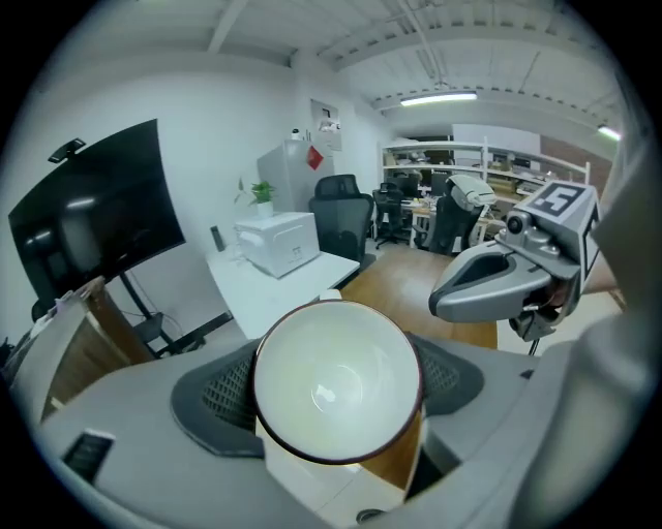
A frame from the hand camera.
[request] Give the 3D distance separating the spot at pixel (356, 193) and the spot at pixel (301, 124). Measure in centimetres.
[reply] It's about 127.3 centimetres.
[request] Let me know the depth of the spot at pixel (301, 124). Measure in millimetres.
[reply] 1430 millimetres from the camera.
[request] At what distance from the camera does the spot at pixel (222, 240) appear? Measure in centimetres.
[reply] 124.0 centimetres from the camera.
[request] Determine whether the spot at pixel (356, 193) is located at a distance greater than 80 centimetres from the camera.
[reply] yes
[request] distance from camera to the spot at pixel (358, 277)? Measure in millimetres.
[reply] Its depth is about 729 millimetres.
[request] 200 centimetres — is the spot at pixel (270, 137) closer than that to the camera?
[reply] yes
